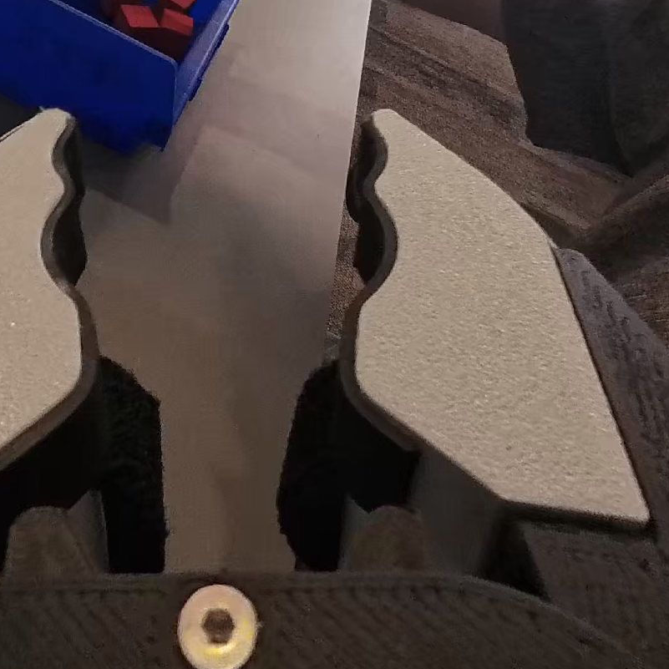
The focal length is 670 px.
The spot at pixel (372, 12) and the spot at pixel (283, 489): distance? (in meters) -> They're about 2.078 m apart.
The spot at pixel (68, 240) and the spot at pixel (97, 0): distance? (in meters) -> They're about 0.491 m apart.
The spot at pixel (289, 123) and the spot at pixel (250, 588): distance? (in meters) -> They're about 0.513 m apart.
is the spot at pixel (250, 588) nearer to camera compared to the spot at pixel (289, 123) -> Yes.
How far away does the spot at pixel (97, 0) sit from the point where this was shot? (in meters) -> Approximately 0.483 m.
Find the depth of the spot at pixel (372, 12). (in meters) -> Approximately 2.110 m.
Report the depth value at the spot at pixel (283, 489). (in meters) -> Looks like 0.389 m.
